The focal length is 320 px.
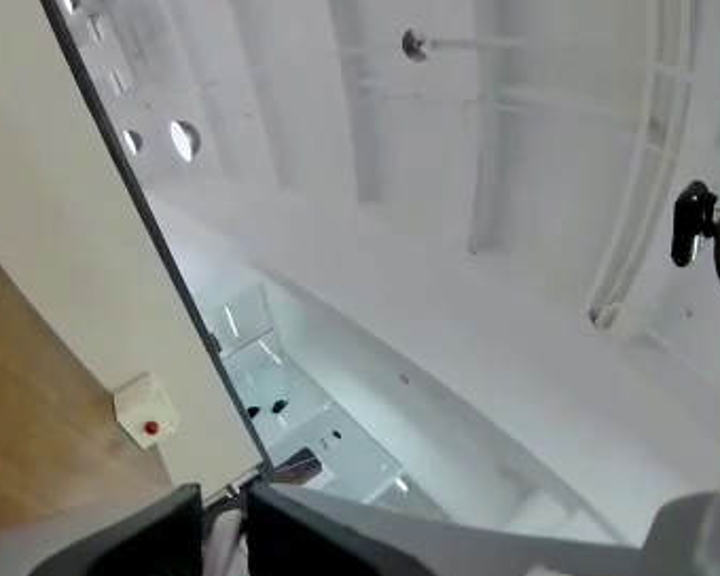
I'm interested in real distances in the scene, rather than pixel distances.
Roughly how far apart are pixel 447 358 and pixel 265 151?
3501mm

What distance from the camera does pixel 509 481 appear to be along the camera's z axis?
310.4 centimetres

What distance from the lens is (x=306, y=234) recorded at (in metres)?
3.62

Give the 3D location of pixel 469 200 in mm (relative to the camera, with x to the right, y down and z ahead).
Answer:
(1000, -785, 3044)

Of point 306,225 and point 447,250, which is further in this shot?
point 306,225

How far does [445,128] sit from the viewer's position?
285.4cm

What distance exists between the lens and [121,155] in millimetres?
417

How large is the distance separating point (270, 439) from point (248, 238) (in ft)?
8.45

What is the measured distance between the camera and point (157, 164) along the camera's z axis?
15.092ft

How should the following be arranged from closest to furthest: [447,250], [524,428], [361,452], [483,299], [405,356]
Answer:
[524,428]
[405,356]
[483,299]
[447,250]
[361,452]

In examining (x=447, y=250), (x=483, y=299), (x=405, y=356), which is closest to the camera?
(x=405, y=356)

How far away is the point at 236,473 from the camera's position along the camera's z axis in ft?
3.38

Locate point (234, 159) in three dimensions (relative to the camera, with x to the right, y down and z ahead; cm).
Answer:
(-176.1, -199.3, 446.7)

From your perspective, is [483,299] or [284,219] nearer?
[483,299]

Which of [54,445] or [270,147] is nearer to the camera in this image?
[54,445]

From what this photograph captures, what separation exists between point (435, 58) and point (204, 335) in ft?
9.57

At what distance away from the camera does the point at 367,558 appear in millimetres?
60

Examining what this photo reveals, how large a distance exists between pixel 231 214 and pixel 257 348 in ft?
6.50

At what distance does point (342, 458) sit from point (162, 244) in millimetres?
3695

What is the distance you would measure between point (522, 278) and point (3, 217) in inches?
126.19

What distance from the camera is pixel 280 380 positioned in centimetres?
437.8

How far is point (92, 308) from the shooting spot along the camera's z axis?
0.44 metres

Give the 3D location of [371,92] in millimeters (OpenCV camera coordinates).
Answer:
(219, -1908, 3080)
